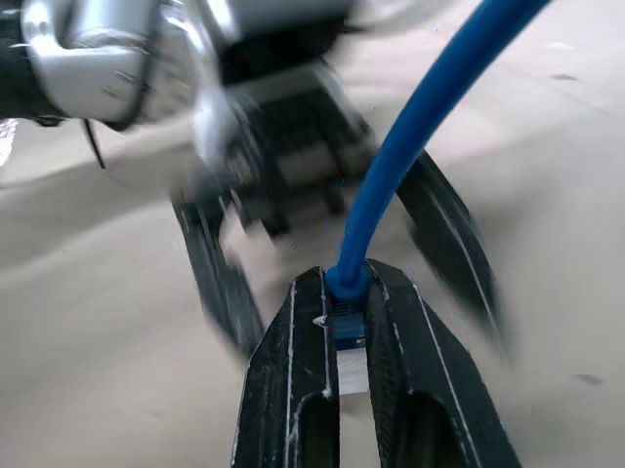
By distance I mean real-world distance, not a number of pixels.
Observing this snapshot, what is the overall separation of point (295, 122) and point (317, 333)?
8.3cm

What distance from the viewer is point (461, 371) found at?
0.062 m

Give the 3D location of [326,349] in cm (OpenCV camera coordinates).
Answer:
(0.3, 2.0, 6.6)

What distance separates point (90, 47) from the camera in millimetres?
176

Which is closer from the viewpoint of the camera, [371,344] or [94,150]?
[371,344]

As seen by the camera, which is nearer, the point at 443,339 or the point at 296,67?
the point at 443,339

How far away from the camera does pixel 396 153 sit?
6.3cm

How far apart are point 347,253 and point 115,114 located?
169mm

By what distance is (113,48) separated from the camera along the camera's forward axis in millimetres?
175

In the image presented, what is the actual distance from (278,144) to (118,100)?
10.9 cm

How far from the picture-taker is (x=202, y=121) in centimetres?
14.3

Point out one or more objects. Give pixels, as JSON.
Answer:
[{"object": "coupler", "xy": [350, 369]}]

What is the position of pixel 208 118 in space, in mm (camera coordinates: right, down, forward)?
(-35, -41, 138)

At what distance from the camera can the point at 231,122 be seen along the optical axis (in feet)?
0.418

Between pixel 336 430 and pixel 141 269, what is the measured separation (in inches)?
6.01

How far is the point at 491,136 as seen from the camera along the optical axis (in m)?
0.213

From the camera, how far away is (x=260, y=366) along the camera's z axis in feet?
0.216

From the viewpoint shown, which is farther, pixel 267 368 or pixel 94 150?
pixel 94 150
